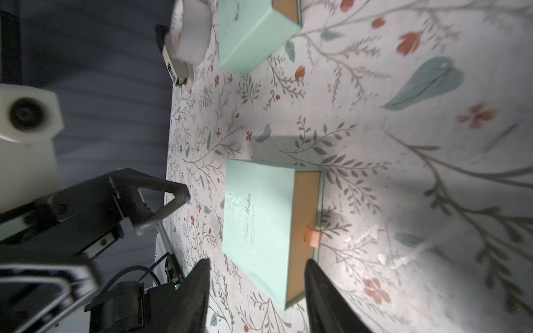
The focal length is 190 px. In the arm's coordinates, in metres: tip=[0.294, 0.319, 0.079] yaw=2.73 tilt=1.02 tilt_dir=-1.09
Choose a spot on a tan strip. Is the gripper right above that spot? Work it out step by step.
Tan strip: at (306, 207)
Where the gripper would land: (333, 244)
Offset right in the image ≈ -0.008 m
Offset up in the image ≈ 0.025 m
Image right, in the arm's axes = (cos(yaw), sin(yaw)) = (cos(2.73), sin(2.73)) = (-0.916, 0.400)
Image up, in the arm's axes = (-sin(yaw), cos(yaw)) = (-0.400, -0.916)
Move = offset right × image right + offset up × image up = -0.008 × (-0.916, 0.400) + 0.025 × (-0.400, -0.916) = (-0.003, -0.026) m
Target = tip + move = (0.294, 0.319) + (-0.003, -0.026) = (0.291, 0.293) m
Length of the move = √((-0.003)² + (-0.026)²) = 0.026 m
Lined up (within 0.02 m)? 0.026 ≥ 0.02, so no
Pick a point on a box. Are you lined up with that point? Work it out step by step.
Box: at (257, 219)
Where the gripper would land: (333, 244)
Offset right in the image ≈ -0.043 m
Offset up in the image ≈ 0.014 m
Image right, in the arm's axes = (cos(yaw), sin(yaw)) = (cos(2.73), sin(2.73)) = (-0.916, 0.400)
Image up, in the arm's axes = (-sin(yaw), cos(yaw)) = (-0.400, -0.916)
Move = offset right × image right + offset up × image up = -0.043 × (-0.916, 0.400) + 0.014 × (-0.400, -0.916) = (0.034, -0.030) m
Target = tip + move = (0.294, 0.319) + (0.034, -0.030) = (0.328, 0.289) m
Length of the move = √(0.034² + (-0.030)²) = 0.045 m
Lined up (within 0.02 m)? 0.045 ≥ 0.02, so no
